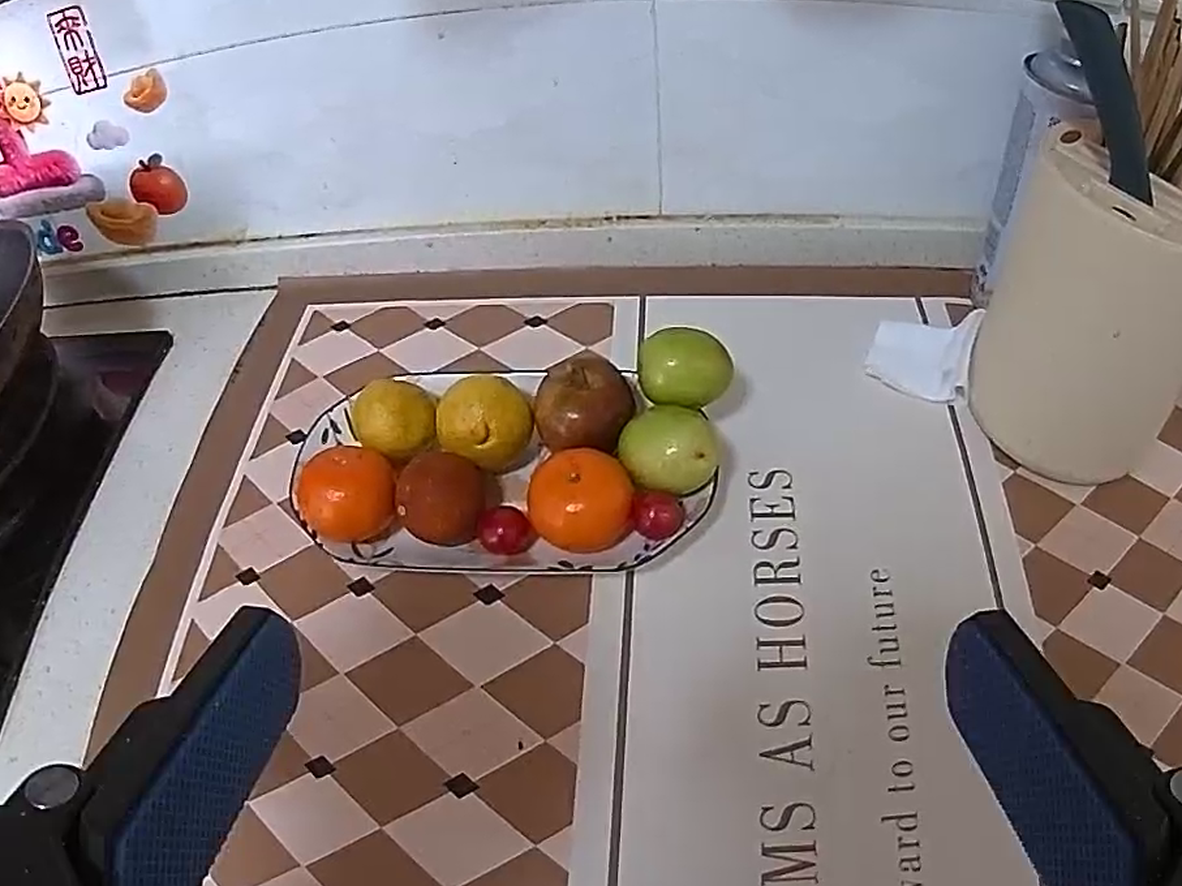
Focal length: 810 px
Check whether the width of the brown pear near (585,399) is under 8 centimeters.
Yes
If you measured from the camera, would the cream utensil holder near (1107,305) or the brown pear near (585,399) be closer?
The cream utensil holder
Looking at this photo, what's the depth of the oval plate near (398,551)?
Roughly 47.9 centimeters
